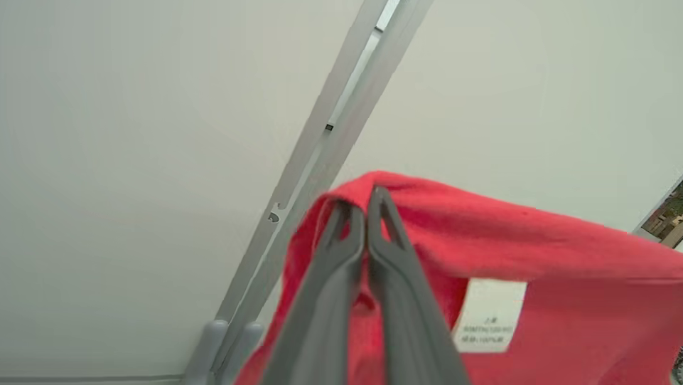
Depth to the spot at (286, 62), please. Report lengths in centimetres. It's 44.0 cm away.
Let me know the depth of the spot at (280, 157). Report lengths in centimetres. 50.8 cm.
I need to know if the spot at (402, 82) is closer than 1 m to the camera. yes
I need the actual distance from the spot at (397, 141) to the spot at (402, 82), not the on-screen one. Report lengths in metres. That's roughly 0.094 m.
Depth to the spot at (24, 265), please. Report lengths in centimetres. 47.5 cm from the camera.
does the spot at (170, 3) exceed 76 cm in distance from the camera no
